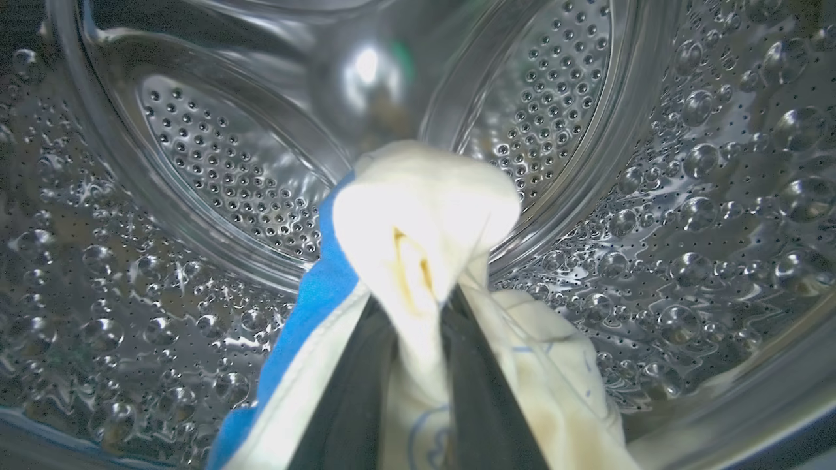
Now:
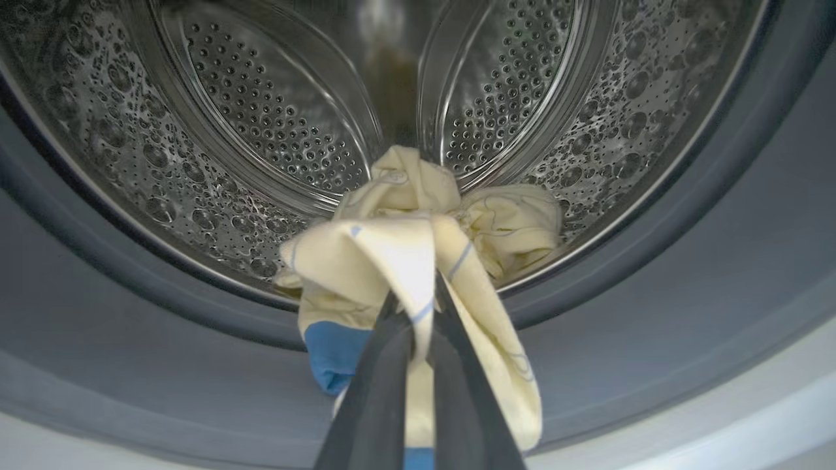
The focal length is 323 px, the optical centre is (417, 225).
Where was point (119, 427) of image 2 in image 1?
out of view
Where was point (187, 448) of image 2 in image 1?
out of view
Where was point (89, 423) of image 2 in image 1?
out of view
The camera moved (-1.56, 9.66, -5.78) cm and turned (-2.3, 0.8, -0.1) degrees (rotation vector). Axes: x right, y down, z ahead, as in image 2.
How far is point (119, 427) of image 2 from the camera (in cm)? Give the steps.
Match in image 1: out of view, so can't triangulate
Depth by eye ≈ 9.8 cm
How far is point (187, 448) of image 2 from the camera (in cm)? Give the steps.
Match in image 1: out of view, so can't triangulate
Depth by eye ≈ 10.8 cm
